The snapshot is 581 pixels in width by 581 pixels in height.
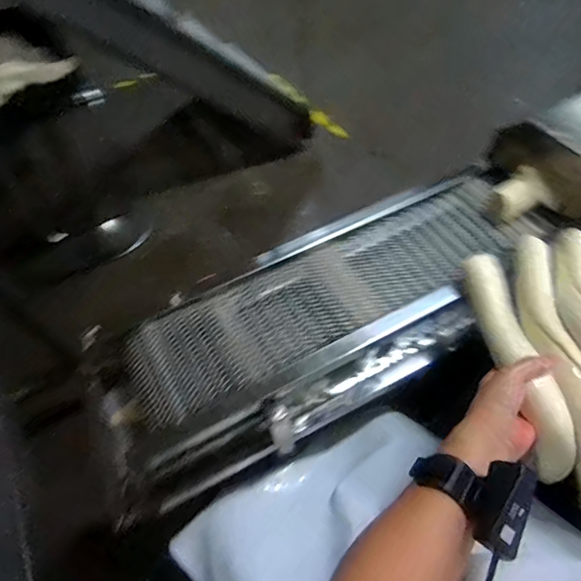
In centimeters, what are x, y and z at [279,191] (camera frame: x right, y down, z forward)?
(-5.0, -44.6, 201.1)

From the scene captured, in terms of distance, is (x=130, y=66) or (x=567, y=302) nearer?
(x=567, y=302)

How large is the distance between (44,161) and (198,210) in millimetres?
593

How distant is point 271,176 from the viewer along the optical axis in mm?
1987

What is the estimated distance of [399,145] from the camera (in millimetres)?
2107

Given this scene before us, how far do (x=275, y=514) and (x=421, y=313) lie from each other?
1.137ft

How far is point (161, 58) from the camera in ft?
5.13

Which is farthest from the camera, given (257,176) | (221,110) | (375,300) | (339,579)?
(257,176)

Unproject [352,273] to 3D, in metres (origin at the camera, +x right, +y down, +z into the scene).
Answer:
(0.094, -0.026, 0.674)

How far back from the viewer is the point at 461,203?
2.417ft

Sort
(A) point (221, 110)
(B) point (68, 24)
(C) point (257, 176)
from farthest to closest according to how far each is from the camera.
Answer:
(C) point (257, 176) > (A) point (221, 110) > (B) point (68, 24)

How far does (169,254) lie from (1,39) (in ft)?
2.91

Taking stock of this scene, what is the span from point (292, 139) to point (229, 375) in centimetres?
158.4

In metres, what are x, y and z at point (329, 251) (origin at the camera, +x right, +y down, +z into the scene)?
(0.062, -0.062, 0.703)

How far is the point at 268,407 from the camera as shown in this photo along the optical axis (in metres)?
0.58

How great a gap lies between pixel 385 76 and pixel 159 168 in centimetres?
98.8

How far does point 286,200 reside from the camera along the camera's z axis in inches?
79.14

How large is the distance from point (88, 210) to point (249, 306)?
4.141ft

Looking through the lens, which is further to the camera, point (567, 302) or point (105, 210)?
point (105, 210)

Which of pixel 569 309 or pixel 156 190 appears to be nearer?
pixel 569 309

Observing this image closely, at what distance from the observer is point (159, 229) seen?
72.50 inches

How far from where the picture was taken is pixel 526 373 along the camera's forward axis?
46.7cm

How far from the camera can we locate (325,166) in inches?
80.37
